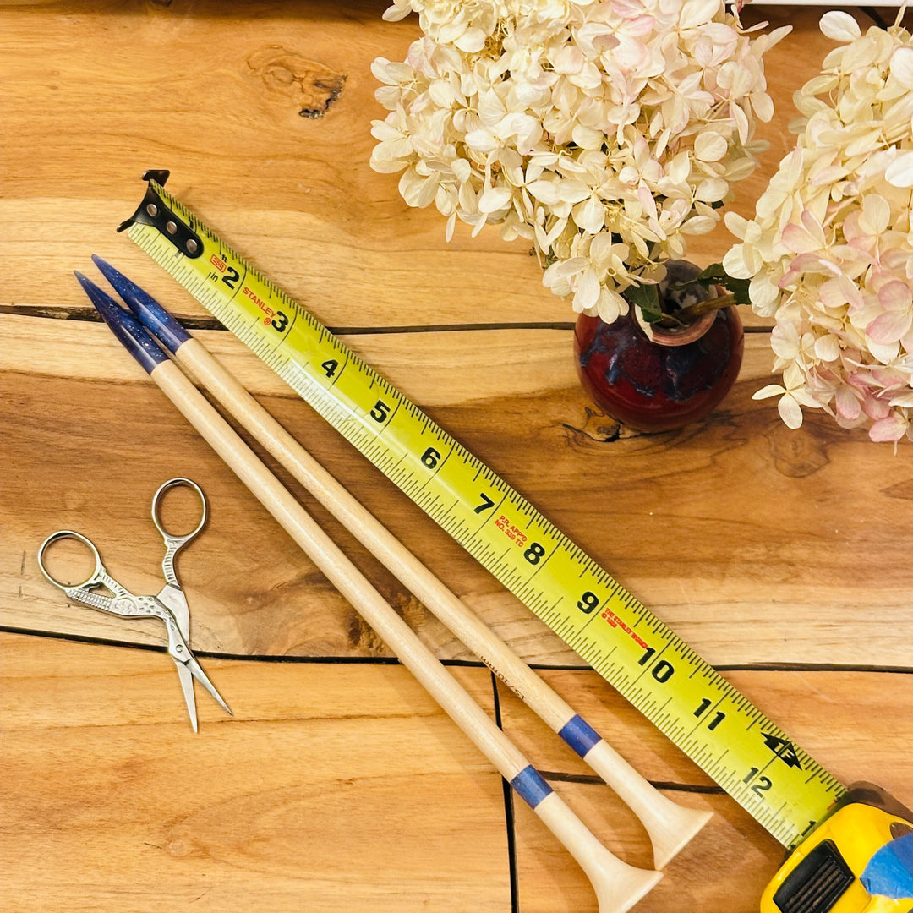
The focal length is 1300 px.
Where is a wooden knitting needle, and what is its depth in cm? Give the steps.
Location: (417, 576)
Endpoints: (97, 261), (686, 841)
Span in pixels = √((686 − 97)² + (841 − 261)²) = 827 px
Physical span ≈ 29.6 cm
Depth = focal length × physical span / span in pixels = 1300 × 29.6 / 827 = 46.5 cm
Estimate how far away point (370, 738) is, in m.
0.463
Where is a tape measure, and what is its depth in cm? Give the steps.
Location: (498, 527)
Endpoints: (141, 205), (821, 818)
Span in pixels = √((821 − 141)² + (818 − 205)²) = 916 px
Physical span ≈ 33.1 cm
Depth = focal length × physical span / span in pixels = 1300 × 33.1 / 916 = 47.0 cm
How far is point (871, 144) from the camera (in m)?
0.327
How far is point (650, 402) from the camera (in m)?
0.448
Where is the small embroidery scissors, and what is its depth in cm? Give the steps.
Location: (146, 604)
Endpoints: (71, 529), (226, 712)
Span in pixels = √((226 − 71)² + (712 − 529)²) = 240 px
Physical span ≈ 8.7 cm
Depth = focal length × physical span / span in pixels = 1300 × 8.7 / 240 = 47.1 cm
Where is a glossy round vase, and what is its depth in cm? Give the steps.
Location: (658, 368)
Endpoints: (578, 372), (740, 363)
Span in pixels = √((740 − 578)² + (372 − 363)²) = 162 px
Physical span ≈ 5.5 cm
Depth = focal length × physical span / span in pixels = 1300 × 5.5 / 162 = 44.1 cm
